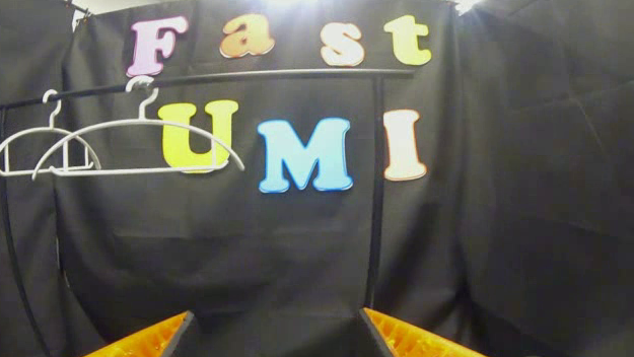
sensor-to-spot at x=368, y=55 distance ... 1251 millimeters
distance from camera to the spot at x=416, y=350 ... 112 millimeters
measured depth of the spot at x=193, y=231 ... 1111 millimeters
